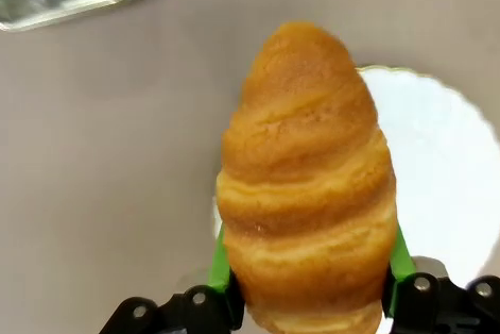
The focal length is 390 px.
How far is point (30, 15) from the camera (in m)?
0.205
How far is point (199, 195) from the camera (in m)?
0.280
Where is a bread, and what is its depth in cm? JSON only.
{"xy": [307, 181], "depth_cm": 10.4}
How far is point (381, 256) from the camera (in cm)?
10.9
